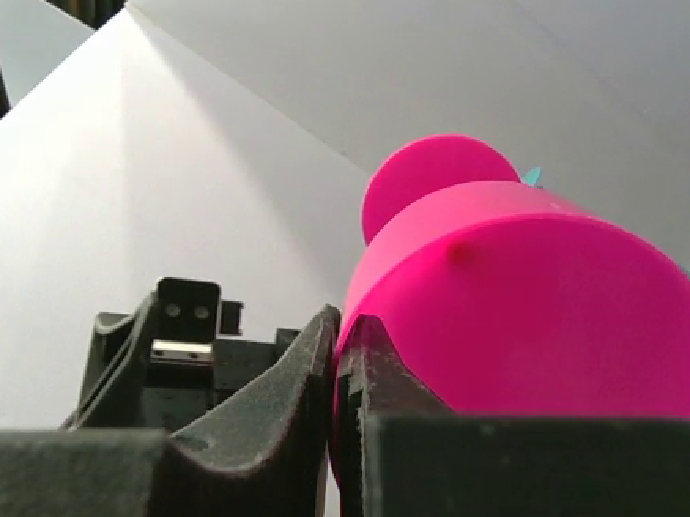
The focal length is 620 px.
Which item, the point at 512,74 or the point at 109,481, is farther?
the point at 512,74

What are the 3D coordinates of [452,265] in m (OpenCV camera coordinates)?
(0.029, 0.002, 0.167)

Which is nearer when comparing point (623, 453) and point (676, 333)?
point (623, 453)

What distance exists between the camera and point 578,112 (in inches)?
29.82

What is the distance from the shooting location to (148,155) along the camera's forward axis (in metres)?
0.96

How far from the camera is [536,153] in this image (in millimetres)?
845

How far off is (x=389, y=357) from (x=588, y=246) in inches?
2.68

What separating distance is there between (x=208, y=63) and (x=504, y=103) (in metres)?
0.51

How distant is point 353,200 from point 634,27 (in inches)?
20.09

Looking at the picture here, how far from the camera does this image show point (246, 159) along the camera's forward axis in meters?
1.00

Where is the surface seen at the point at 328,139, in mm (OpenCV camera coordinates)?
(-27, -199, 1039)

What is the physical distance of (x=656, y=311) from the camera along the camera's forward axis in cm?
14.8

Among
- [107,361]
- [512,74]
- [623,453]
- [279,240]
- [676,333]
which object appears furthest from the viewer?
[279,240]

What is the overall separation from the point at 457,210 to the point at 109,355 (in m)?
0.22

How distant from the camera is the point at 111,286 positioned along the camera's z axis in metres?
0.88

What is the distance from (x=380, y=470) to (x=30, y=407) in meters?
0.88

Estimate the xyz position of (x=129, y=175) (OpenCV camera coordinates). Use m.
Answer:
(-0.321, -0.124, 0.941)

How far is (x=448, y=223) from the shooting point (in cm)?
14.7

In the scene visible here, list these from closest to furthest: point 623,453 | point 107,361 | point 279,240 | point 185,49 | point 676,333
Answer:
point 623,453 → point 676,333 → point 107,361 → point 279,240 → point 185,49

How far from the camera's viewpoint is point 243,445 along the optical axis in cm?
7.2

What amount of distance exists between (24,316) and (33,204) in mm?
162

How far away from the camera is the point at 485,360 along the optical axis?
17.4 centimetres
